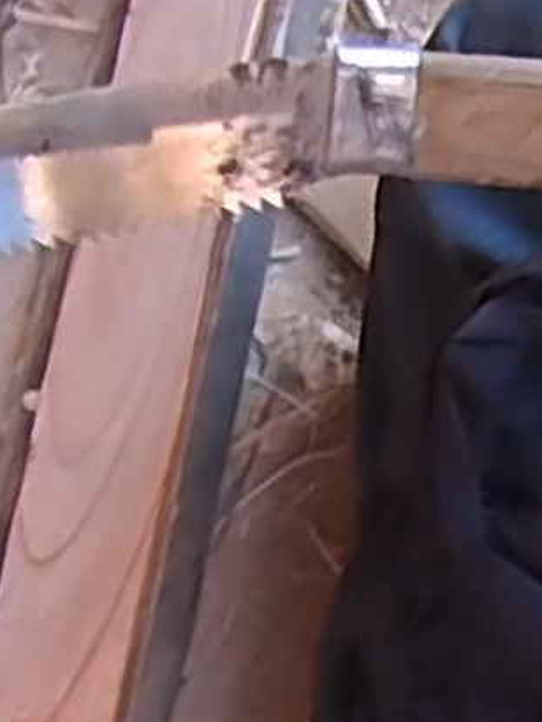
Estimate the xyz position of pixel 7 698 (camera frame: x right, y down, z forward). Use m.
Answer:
(-0.091, 0.116, 0.453)

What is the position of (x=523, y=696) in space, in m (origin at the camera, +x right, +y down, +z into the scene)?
(0.067, 0.089, 0.338)

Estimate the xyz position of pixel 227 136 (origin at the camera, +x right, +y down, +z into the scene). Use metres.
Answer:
(-0.010, -0.051, 0.309)

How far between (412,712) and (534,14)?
200mm

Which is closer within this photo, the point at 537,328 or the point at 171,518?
the point at 537,328

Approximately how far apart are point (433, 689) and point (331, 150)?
0.155m

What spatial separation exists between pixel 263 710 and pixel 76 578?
0.311 feet

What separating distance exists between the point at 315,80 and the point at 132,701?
0.747 feet

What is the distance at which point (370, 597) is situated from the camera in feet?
1.245

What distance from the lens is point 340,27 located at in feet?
1.949

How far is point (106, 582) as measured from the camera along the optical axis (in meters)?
0.460

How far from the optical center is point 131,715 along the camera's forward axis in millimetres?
432

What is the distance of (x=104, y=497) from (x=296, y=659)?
101mm

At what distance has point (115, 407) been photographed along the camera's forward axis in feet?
1.582

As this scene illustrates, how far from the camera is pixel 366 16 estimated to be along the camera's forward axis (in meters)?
0.601

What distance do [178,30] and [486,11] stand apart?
180mm

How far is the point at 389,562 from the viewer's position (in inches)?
14.64

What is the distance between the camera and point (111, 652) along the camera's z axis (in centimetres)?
45.0

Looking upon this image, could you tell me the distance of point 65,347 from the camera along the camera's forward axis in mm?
494
